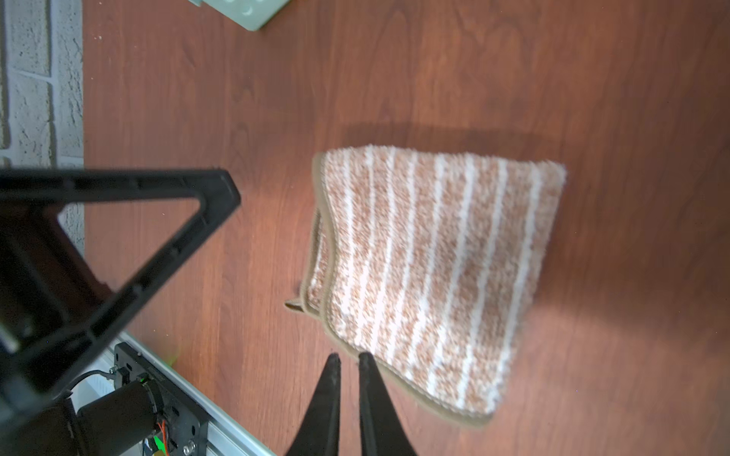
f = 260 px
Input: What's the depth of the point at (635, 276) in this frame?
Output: 119 millimeters
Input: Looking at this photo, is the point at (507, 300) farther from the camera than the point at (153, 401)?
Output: no
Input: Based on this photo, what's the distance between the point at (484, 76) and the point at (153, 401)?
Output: 451 millimeters
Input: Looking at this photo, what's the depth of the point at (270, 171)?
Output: 223 millimeters
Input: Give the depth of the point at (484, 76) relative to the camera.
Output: 144 millimeters
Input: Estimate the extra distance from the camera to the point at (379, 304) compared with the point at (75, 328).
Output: 81 millimeters
